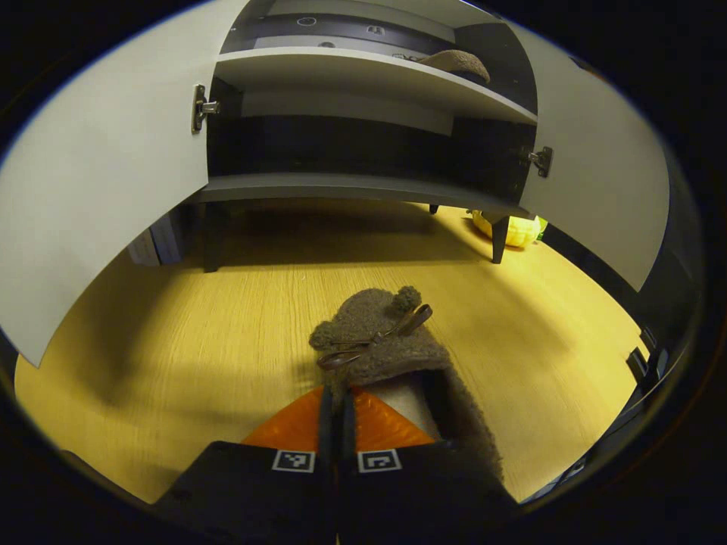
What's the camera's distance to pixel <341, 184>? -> 252 millimetres
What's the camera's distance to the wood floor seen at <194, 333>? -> 183 millimetres
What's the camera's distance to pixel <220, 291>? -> 238 millimetres
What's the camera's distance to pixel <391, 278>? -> 309 millimetres
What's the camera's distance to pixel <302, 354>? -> 191 millimetres
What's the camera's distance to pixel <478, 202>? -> 286 millimetres
